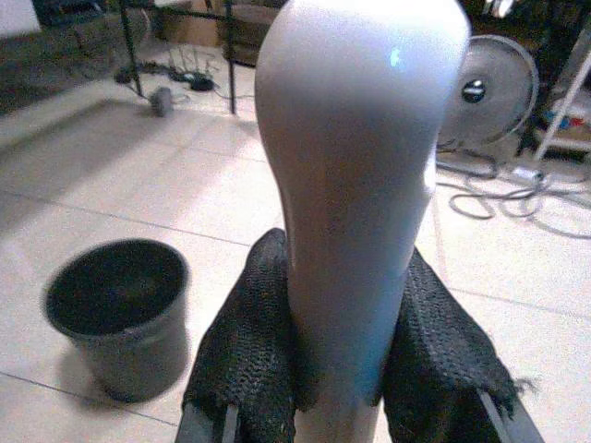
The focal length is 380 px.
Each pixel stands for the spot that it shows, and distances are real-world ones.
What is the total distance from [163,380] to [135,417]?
0.278ft

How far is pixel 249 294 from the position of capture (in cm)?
6.6

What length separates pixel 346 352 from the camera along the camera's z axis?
61mm

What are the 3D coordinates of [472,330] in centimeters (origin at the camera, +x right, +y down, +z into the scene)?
(2.9, 1.8, 6.2)

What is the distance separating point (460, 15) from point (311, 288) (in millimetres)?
55

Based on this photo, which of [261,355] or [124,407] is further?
[124,407]

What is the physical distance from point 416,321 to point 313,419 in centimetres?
2.8

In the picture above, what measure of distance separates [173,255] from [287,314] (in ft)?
2.308

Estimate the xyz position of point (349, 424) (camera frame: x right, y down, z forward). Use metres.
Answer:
(0.010, 0.040, 0.074)

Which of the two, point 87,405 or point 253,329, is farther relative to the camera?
point 87,405

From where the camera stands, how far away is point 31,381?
2.407 feet

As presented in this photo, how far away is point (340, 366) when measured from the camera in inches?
2.46

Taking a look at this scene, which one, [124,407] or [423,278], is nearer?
[423,278]

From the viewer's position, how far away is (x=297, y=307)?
0.061 meters

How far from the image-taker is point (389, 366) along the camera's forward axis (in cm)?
6.8

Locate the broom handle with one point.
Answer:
[355,174]

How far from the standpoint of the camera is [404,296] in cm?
6.7

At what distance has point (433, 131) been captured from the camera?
0.216 ft
